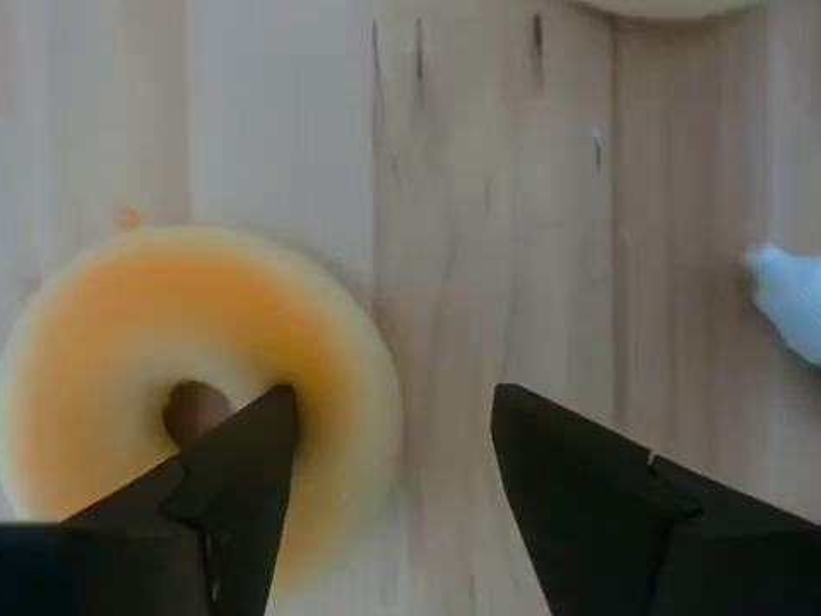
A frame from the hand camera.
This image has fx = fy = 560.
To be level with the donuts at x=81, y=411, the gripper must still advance 12mm.
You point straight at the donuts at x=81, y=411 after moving 71mm to the left and 8mm down.
